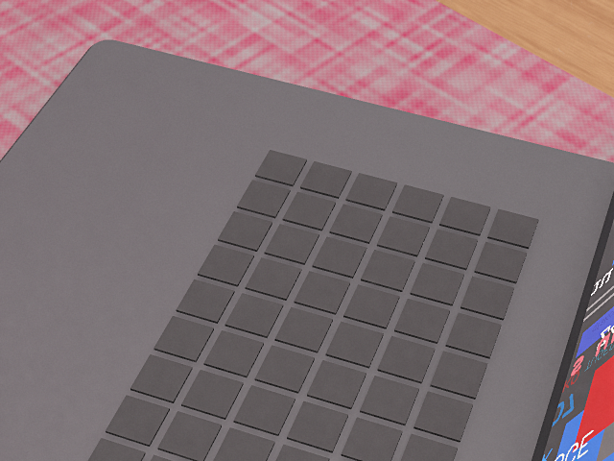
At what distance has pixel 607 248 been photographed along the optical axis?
1.629 feet

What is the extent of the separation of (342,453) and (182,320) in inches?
3.15

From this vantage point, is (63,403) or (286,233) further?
(286,233)

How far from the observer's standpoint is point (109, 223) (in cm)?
51.8

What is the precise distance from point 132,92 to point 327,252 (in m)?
0.124

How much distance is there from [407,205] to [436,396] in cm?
9.3

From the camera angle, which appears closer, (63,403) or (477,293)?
(63,403)

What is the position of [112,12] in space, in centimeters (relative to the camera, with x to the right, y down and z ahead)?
(-9.1, -10.2, 63.3)

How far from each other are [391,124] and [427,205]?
0.050 metres

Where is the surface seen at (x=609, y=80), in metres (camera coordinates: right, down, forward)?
(0.411, -0.204, 1.838)

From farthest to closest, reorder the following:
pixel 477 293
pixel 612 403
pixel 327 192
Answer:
1. pixel 327 192
2. pixel 477 293
3. pixel 612 403

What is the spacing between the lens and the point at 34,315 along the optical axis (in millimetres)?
484

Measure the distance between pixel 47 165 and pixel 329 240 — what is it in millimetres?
119

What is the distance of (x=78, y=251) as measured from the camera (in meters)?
0.507

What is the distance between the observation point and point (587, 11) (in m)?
1.949

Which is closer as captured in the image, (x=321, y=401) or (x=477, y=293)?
(x=321, y=401)

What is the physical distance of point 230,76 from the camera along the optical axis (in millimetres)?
581

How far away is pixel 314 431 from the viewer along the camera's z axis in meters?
0.449

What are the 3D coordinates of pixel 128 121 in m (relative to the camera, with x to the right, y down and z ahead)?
(-0.074, -0.045, 0.560)

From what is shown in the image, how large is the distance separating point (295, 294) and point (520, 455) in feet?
0.335

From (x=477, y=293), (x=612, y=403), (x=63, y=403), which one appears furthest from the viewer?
(x=477, y=293)

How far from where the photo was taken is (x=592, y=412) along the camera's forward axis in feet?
1.363

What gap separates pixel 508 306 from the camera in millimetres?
490
